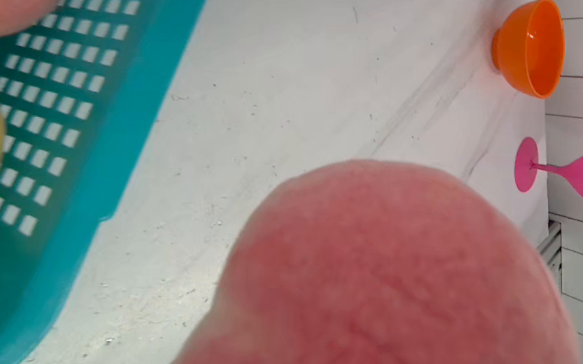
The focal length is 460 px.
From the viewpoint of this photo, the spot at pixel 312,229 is 75 millimetres away.
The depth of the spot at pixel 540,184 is 681 millimetres.
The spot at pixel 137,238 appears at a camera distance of 309 millimetres.
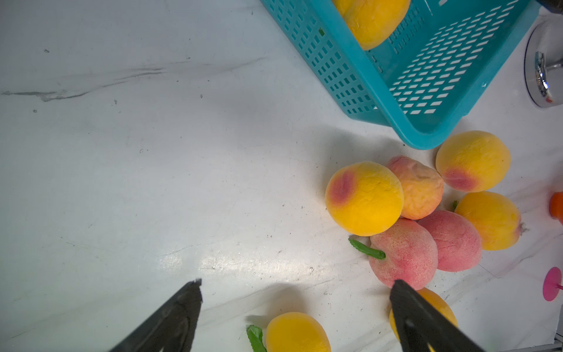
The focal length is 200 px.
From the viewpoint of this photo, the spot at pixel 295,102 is 229 millimetres away.
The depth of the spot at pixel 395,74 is 261 millimetres.
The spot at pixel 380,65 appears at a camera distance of 259 millimetres.
